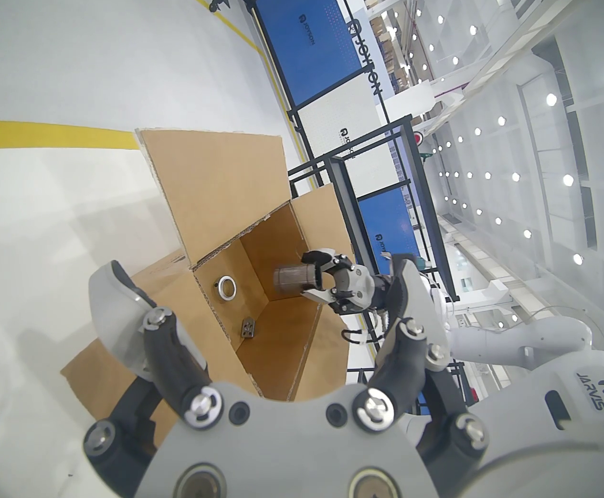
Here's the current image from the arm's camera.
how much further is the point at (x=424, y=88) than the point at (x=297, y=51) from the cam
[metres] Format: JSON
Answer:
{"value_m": 1.10}
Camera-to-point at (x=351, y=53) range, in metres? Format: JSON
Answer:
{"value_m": 2.63}
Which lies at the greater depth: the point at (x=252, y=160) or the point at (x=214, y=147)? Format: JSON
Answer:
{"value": "point at (x=252, y=160)"}
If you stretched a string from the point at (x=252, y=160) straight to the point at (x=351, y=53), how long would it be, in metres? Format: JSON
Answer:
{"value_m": 3.23}
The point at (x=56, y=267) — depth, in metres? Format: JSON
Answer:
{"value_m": 0.23}
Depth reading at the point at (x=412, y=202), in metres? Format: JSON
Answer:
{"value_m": 2.83}
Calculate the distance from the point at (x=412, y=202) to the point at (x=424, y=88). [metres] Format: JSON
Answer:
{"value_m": 2.62}
